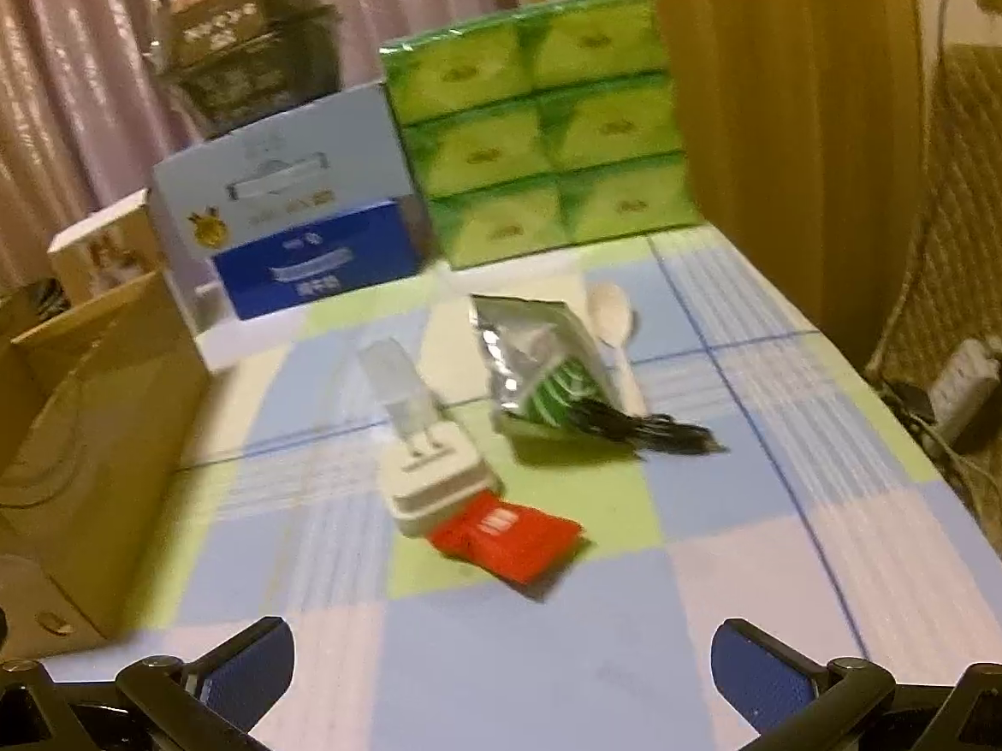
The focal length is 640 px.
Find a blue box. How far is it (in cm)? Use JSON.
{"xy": [317, 259], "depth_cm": 64.9}
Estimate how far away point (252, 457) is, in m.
0.476
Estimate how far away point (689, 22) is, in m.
0.641
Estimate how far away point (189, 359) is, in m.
0.553
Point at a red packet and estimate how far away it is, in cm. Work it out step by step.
Pixel: (506, 537)
Edges: (489, 572), (520, 504)
Size in the image = sqrt((520 - 489)**2 + (572 - 504)**2) = 75 px
True size ~ 3.9 cm
Depth = focal length * true size / size in the image = 640 * 3.9 / 75 = 33.3 cm
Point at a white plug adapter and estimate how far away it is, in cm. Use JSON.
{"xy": [435, 481], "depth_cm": 35.4}
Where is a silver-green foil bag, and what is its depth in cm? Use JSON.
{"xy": [536, 370], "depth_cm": 39.1}
